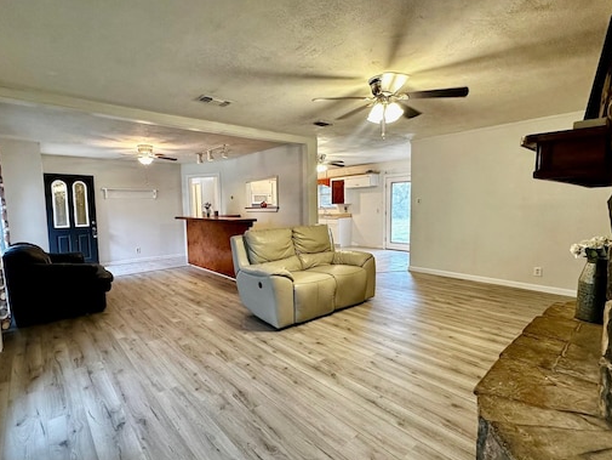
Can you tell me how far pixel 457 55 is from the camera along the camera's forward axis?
2496 mm

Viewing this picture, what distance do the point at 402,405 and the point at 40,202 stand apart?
593cm

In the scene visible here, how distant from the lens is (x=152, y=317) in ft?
12.1

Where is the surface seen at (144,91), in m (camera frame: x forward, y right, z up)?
(3.00, -1.54, 1.31)

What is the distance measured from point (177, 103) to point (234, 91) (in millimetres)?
735

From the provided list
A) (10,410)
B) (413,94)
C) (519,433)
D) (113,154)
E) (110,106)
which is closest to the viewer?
(519,433)

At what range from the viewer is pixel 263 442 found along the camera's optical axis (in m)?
1.76

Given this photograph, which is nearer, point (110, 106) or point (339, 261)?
point (110, 106)

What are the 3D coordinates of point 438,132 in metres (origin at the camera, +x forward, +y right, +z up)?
(5.27, 2.06, 1.52)

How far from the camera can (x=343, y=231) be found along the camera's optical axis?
9471mm

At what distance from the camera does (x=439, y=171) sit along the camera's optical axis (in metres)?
5.56

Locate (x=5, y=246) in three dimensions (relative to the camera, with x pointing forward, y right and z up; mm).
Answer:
(4092, -4030, -228)

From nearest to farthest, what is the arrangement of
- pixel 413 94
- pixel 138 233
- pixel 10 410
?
pixel 10 410 < pixel 413 94 < pixel 138 233

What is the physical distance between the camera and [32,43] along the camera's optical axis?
2036 mm

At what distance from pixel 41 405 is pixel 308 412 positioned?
5.77 feet

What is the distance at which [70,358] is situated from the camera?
2671 millimetres

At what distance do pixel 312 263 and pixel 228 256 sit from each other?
179 centimetres

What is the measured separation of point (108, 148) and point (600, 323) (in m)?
6.69

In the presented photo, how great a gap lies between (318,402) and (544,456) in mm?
1347

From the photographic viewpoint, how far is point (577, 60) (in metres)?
2.70

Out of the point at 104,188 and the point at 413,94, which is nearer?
the point at 413,94

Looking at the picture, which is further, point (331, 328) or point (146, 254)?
point (146, 254)

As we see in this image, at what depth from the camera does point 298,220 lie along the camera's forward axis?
5.73 meters
